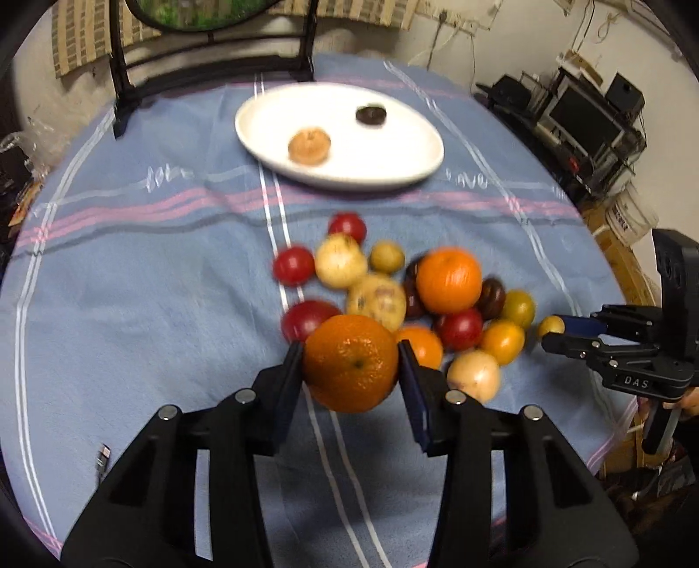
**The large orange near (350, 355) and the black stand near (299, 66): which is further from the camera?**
The black stand, by depth.

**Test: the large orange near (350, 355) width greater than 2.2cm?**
Yes

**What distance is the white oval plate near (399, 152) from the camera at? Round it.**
It's about 31cm away.

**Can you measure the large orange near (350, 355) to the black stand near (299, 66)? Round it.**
Roughly 50cm.

